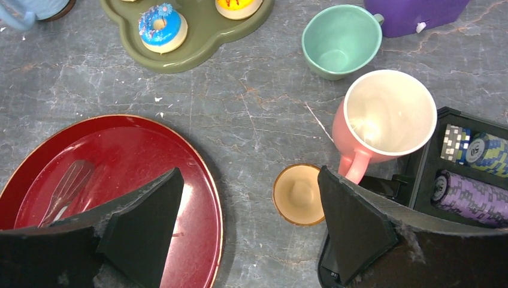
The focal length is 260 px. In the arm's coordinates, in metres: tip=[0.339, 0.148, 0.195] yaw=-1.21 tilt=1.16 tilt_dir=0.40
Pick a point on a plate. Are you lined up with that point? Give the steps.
Plate: at (133, 148)
Going straight down, the gripper lands at: (264, 196)
Gap right in the image ~ -0.180 m
Gap up in the image ~ 0.066 m
Image right, in the arm's axes = (cos(yaw), sin(yaw)) = (cos(-1.21), sin(-1.21)) = (0.353, -0.936)
Image up, in the arm's axes = (-sin(yaw), cos(yaw)) = (0.936, 0.353)
Move = gap right * image right + gap up * image up = -0.180 * (0.353, -0.936) + 0.066 * (0.936, 0.353) = (-0.002, 0.192) m
Target = tip + move = (0.339, 0.148) + (-0.002, 0.192) = (0.337, 0.340) m
Length of the move = sqrt((-0.002)**2 + 0.192**2) = 0.192 m
Lined up (within 0.02 m)? 0.192 >= 0.02, so no
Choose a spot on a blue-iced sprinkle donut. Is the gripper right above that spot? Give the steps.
Blue-iced sprinkle donut: at (156, 37)
Going straight down, the gripper lands at: (264, 196)
Gap right in the image ~ -0.146 m
Gap up in the image ~ 0.216 m
Image right, in the arm's axes = (cos(yaw), sin(yaw)) = (cos(-1.21), sin(-1.21)) = (0.353, -0.936)
Image up, in the arm's axes = (-sin(yaw), cos(yaw)) = (0.936, 0.353)
Move = gap right * image right + gap up * image up = -0.146 * (0.353, -0.936) + 0.216 * (0.936, 0.353) = (0.151, 0.213) m
Target = tip + move = (0.339, 0.148) + (0.151, 0.213) = (0.490, 0.361) m
Length of the move = sqrt(0.151**2 + 0.213**2) = 0.261 m
Lined up (within 0.02 m)? 0.261 >= 0.02, so no
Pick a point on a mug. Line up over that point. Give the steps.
Mug: at (342, 34)
Going straight down, the gripper lands at: (264, 196)
Gap right in the image ~ 0.108 m
Gap up in the image ~ 0.206 m
Image right, in the arm's axes = (cos(yaw), sin(yaw)) = (cos(-1.21), sin(-1.21)) = (0.353, -0.936)
Image up, in the arm's axes = (-sin(yaw), cos(yaw)) = (0.936, 0.353)
Move = gap right * image right + gap up * image up = 0.108 * (0.353, -0.936) + 0.206 * (0.936, 0.353) = (0.231, -0.028) m
Target = tip + move = (0.339, 0.148) + (0.231, -0.028) = (0.570, 0.120) m
Length of the move = sqrt(0.231**2 + (-0.028)**2) = 0.233 m
Lined up already (within 0.02 m)? 0.233 >= 0.02, so no
